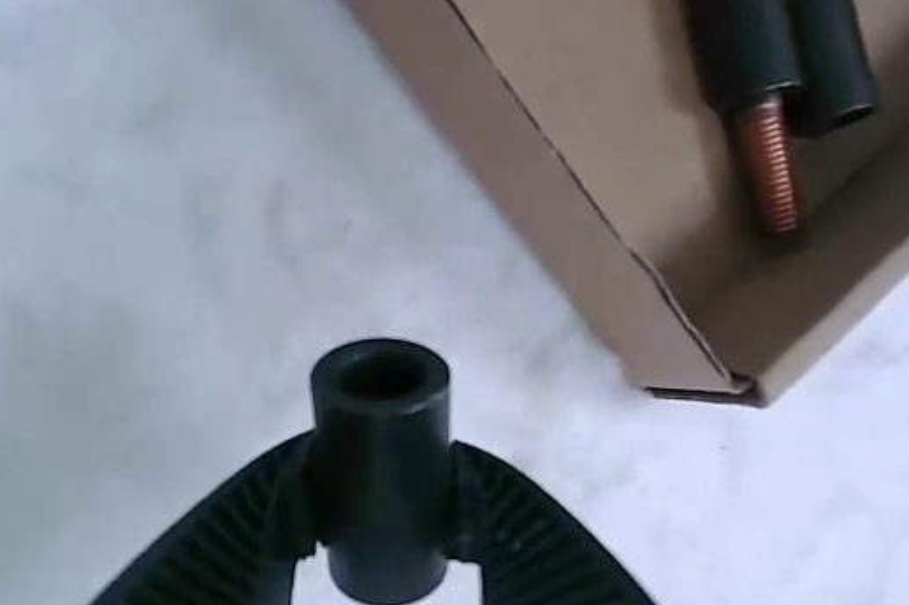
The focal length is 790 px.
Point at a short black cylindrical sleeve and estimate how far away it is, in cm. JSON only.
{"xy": [380, 415], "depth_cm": 11.0}
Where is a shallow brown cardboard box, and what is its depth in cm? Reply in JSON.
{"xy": [542, 199], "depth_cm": 16.7}
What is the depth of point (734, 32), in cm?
18.7
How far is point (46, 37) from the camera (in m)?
0.165
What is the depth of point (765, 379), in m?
0.154
